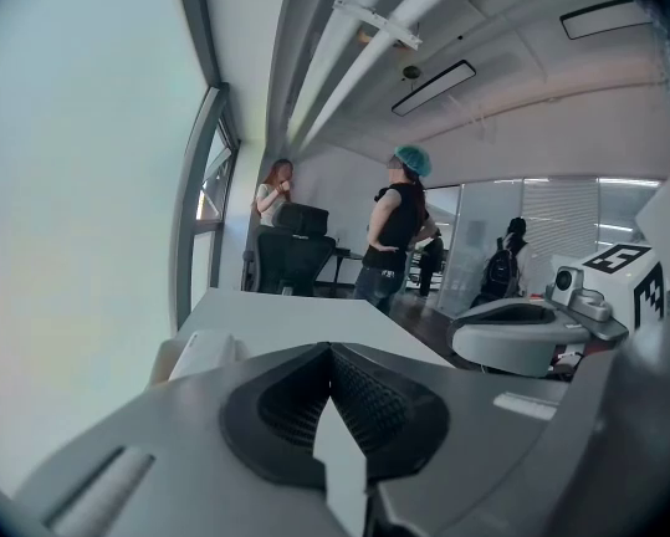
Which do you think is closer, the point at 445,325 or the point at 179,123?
the point at 179,123

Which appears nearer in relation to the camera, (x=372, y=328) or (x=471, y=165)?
(x=372, y=328)

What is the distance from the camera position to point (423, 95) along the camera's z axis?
1.562 meters

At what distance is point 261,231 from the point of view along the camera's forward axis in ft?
3.294

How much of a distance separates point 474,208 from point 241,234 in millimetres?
3571

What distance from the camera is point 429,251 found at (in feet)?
11.516

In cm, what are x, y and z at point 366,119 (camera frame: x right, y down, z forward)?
(62.1, -284.2, 296.1)

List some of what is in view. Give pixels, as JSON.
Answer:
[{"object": "packet", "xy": [200, 352]}]

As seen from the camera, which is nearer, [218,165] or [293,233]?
[293,233]

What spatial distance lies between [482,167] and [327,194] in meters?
2.761

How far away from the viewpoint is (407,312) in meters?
2.946

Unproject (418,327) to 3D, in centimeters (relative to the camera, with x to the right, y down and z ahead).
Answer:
(113.9, 82.1, 243.1)

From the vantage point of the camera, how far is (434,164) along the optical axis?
3.363m

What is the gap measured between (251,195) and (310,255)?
3.658 feet

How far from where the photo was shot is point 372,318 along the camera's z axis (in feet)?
2.048

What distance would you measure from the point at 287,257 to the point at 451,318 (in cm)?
300.1

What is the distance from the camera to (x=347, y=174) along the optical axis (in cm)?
306.8

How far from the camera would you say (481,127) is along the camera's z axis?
2.298 m
